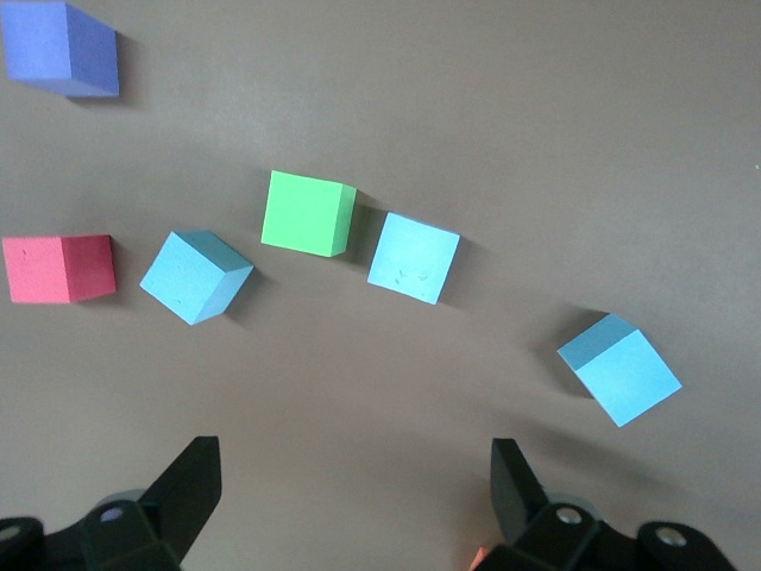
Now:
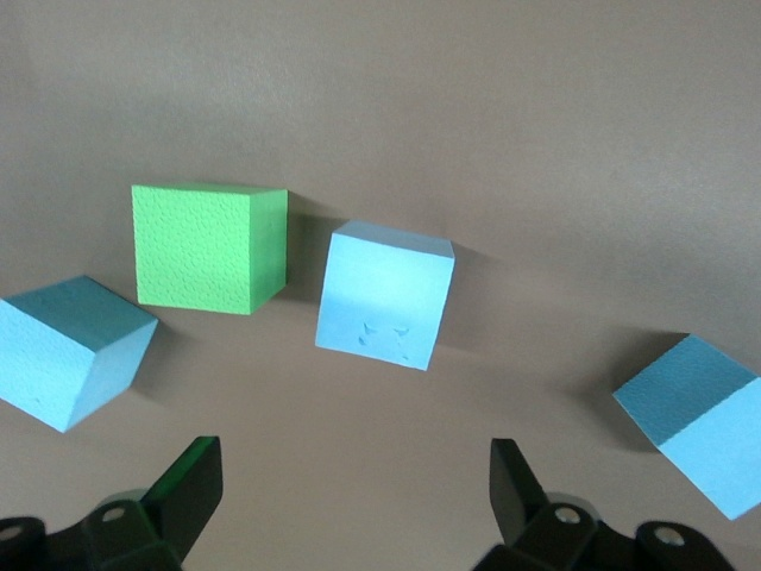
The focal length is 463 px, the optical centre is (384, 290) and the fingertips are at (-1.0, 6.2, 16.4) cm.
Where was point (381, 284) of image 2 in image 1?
[414, 246]
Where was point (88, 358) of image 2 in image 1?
[220, 275]
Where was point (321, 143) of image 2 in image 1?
[382, 161]
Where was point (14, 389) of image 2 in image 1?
[166, 292]
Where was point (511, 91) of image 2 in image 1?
[506, 143]
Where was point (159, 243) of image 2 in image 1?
[284, 205]
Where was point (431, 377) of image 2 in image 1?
[435, 320]
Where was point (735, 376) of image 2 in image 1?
[626, 331]
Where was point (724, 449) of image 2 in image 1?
[617, 377]
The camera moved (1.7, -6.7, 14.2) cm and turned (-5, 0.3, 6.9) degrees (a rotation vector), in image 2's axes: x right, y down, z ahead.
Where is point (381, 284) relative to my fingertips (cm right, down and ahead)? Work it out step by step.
Same point in image 1: (414, 246)
Lens distortion: small
Without the rotation = (414, 246) rotated by (5, -0.3, -6.9) degrees = (404, 202)
Shift in y = 202 - 284 = -82 px
Pixels from centre = 202 - 290 = -88 px
Depth = (focal length · move down - pixels from centre · move ahead) / shift = (463 · (-6.7) - (-88) · 14.2) / (-82) = (-3102.1 - (-1249.6)) / (-82) = -1852.5 / (-82) = 22.6 cm
Right of the camera = (x - centre x) · depth / focal length = (381 - 384) · 22.6 / 463 = -0.1 cm
Down from the camera = (y - centre y) · depth / focal length = (284 - 290) · 22.6 / 463 = -0.3 cm
Offset = (right, down, depth) - fingertips = (-0.1, -0.3, 22.6) - (-1.0, 6.2, 16.4) = (0.9, -6.5, 6.2) cm
Between the fingers? no
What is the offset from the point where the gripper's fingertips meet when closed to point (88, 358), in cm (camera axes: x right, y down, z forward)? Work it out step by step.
Same point in image 1: (220, 275)
Lens distortion: small
Without the rotation = (220, 275) rotated by (5, -0.3, -6.9) degrees = (213, 255)
Shift in x = 213 - 88 = 125 px
Pixels from centre = 213 - 384 = -171 px
Depth = (focal length · move right - pixels from centre · move ahead) / shift = (463 · 1.7 - (-171) · 14.2) / 125 = (787.1 - (-2428.2)) / 125 = 3215.3 / 125 = 25.7 cm
Right of the camera ≈ -16.6 cm
Down from the camera ≈ 3.8 cm
Offset = (right, down, depth) - fingertips = (-16.6, 3.8, 25.7) - (-1.0, 6.2, 16.4) = (-15.6, -2.4, 9.3) cm
Between the fingers? no
